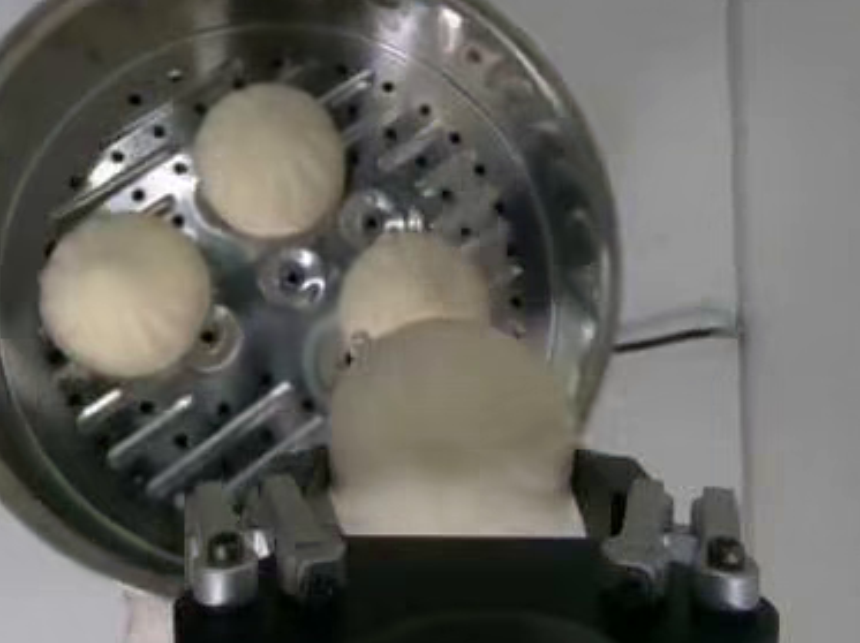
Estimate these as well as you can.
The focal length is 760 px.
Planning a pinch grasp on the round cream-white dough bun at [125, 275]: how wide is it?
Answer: 7.3 centimetres or so.
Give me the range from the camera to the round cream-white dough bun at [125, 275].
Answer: The round cream-white dough bun at [125, 275] sits about 32.9 centimetres away.
